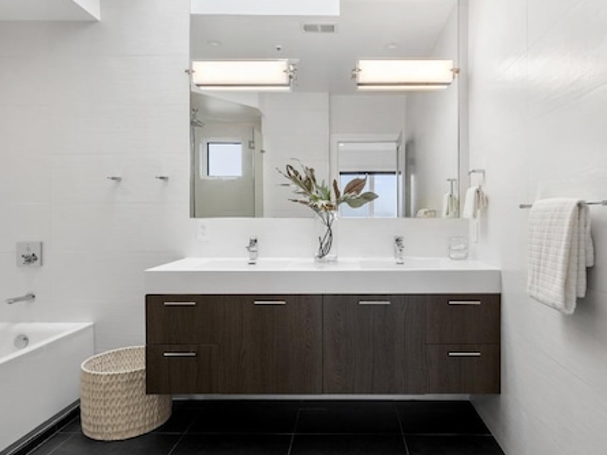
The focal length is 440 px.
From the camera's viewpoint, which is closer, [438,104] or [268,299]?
[268,299]

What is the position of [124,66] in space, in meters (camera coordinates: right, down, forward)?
(-1.02, -0.93, 2.74)

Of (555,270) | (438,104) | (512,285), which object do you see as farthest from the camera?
(438,104)

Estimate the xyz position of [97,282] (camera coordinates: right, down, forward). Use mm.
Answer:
(-1193, 327, 2754)

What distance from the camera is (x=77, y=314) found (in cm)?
277

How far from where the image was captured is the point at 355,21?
260 cm

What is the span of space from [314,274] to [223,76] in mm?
1359

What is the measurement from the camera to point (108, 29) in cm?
275

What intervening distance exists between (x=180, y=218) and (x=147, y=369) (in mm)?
925

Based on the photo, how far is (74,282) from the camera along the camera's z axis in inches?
109

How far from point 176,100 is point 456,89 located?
1.63m

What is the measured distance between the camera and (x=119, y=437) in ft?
7.44

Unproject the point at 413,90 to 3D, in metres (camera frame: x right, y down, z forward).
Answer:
(0.65, -0.80, 2.55)

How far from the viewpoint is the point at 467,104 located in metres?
2.49

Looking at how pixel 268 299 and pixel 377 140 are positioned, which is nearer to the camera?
pixel 268 299

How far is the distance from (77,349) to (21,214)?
871mm

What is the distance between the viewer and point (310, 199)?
8.23 feet

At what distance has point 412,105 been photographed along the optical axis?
101 inches

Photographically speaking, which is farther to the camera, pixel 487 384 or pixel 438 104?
pixel 438 104

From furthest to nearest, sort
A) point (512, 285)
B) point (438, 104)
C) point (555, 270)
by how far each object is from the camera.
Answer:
point (438, 104)
point (512, 285)
point (555, 270)

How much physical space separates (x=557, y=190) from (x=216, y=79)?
6.52 ft

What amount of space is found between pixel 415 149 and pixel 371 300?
102cm

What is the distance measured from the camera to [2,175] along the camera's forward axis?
2.82 m
